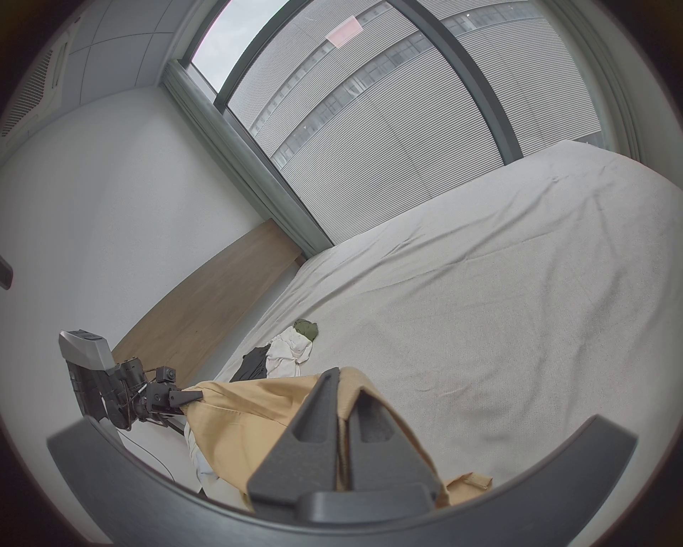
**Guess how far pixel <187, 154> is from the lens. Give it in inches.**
41.0in

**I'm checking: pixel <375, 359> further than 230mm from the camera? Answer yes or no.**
yes

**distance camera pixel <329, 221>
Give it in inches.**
55.4in

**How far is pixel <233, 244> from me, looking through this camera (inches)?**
44.7in

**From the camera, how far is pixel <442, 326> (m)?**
0.318m

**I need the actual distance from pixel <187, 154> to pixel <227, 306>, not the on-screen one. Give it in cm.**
126.4cm

